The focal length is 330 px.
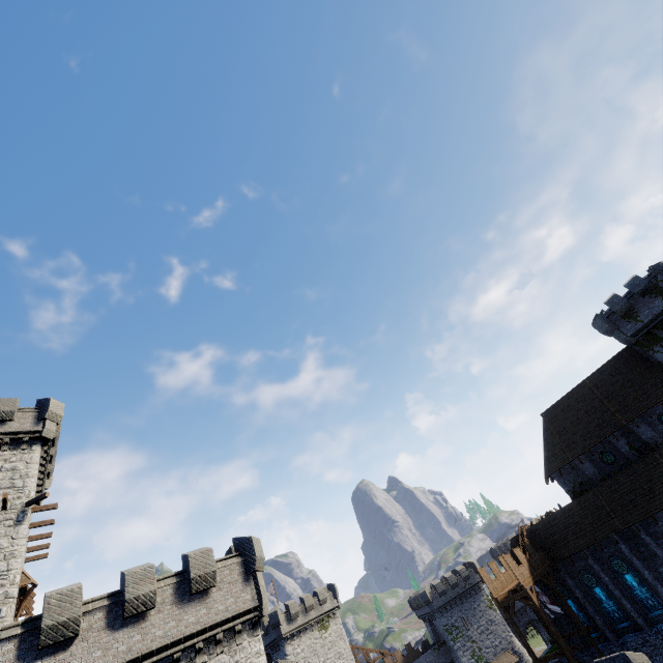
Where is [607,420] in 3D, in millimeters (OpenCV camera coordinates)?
(26780, 8592, 32156)

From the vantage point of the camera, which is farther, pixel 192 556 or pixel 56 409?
pixel 56 409

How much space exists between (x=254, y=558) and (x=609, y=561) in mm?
30505

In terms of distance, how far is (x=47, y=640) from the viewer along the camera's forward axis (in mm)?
13742

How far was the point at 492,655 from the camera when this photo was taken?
5078 centimetres

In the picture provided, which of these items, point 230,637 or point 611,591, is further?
point 611,591

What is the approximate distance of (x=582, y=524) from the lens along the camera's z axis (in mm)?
30516

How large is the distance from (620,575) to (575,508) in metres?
5.35

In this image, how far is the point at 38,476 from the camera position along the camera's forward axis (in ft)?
85.3

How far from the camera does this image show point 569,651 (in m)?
24.6

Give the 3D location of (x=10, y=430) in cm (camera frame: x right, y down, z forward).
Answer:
(-2277, 703, 2355)

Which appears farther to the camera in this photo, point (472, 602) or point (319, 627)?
point (472, 602)

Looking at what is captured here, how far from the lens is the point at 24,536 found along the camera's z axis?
2033cm

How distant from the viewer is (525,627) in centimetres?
5547

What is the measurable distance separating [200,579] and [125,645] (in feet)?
12.1

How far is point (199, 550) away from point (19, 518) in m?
12.2

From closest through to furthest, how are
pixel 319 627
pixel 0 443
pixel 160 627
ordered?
pixel 160 627 → pixel 0 443 → pixel 319 627

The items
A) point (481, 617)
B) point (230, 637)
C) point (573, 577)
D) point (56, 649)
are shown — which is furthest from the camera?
point (481, 617)

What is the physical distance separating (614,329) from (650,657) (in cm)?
2618

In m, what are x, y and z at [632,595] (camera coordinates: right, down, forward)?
(24.71, 21.65, 27.22)

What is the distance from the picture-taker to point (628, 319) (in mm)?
31250

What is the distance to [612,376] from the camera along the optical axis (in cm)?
3369

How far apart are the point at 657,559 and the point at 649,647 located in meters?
6.57
